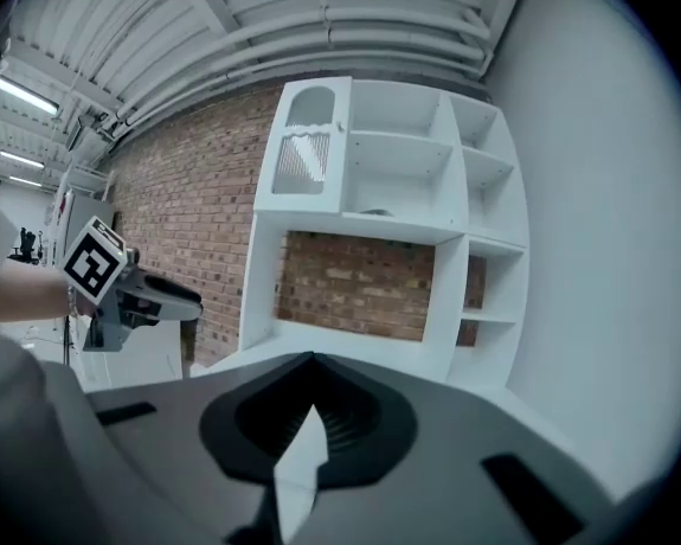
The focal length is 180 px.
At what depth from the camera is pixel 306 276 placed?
0.84 m

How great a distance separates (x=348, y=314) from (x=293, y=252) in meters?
0.40

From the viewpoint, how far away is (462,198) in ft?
1.65

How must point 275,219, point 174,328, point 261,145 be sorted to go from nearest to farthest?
point 275,219
point 174,328
point 261,145

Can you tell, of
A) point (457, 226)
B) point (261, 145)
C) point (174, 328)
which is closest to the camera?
point (457, 226)

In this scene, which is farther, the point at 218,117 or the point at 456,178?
the point at 218,117

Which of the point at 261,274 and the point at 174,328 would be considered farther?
the point at 174,328

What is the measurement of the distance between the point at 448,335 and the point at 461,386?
0.19 meters

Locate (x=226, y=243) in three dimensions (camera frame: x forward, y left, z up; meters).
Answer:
(0.873, 0.630, 0.160)

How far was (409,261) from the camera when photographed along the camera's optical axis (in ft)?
2.64

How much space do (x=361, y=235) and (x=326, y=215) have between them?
0.25 metres

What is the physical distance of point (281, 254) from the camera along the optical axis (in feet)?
2.78

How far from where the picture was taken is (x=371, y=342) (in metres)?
0.74

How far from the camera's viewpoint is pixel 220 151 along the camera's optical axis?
87.7 centimetres

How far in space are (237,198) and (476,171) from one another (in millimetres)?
1188

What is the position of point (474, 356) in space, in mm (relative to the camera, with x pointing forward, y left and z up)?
(669, -600, -371)

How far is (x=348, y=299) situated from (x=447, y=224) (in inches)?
19.93

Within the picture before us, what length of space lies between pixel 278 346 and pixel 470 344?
35.35 inches

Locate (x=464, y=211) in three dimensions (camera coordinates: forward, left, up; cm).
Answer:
(50.4, -40.3, 19.2)

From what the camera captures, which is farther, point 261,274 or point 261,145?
point 261,145

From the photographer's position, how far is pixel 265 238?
64.3 centimetres

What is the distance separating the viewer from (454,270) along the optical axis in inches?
21.96

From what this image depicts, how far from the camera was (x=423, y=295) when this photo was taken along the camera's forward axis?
31.41 inches
